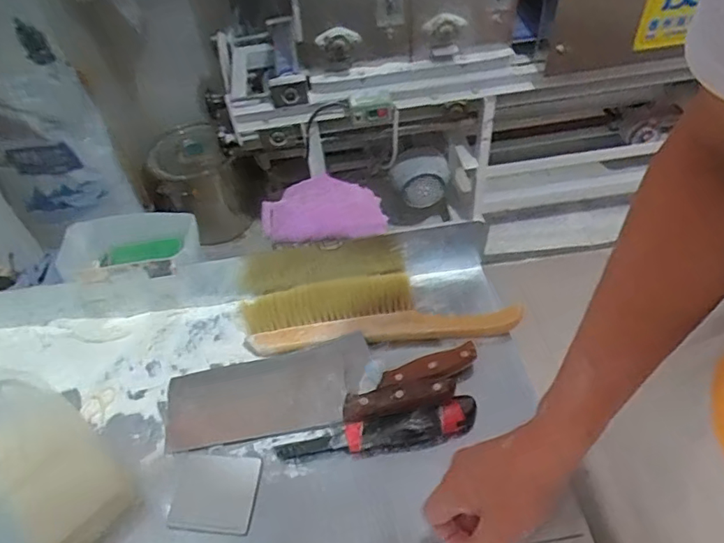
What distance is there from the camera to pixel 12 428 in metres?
0.54

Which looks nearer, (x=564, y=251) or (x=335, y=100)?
(x=335, y=100)

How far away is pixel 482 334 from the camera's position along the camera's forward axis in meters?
0.67

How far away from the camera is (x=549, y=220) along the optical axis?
207.6 cm

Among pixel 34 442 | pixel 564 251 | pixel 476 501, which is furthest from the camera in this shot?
pixel 564 251

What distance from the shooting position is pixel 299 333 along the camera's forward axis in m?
0.67

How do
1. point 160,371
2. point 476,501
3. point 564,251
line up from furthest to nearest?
point 564,251, point 160,371, point 476,501

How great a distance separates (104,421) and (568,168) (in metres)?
1.69

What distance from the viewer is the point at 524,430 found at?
434 mm

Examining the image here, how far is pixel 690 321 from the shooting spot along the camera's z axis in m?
0.40

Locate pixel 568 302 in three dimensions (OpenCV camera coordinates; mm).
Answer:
(705, 106, 1849)

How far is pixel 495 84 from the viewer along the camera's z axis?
58.50 inches

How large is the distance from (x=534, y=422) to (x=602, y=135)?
197.3cm

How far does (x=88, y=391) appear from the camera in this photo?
0.65 m

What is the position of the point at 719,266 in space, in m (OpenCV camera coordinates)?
(0.256, -0.003, 0.388)

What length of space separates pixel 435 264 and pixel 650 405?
337 millimetres

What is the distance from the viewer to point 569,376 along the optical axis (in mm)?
413

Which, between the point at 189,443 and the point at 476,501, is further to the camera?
the point at 189,443

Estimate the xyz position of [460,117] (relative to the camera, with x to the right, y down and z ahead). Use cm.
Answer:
(28.4, -44.4, 156.3)

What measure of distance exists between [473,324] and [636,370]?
0.887 ft

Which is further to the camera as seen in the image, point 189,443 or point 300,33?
point 300,33

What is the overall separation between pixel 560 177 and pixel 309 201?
1441 millimetres

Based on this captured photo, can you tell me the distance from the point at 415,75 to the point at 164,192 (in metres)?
0.91
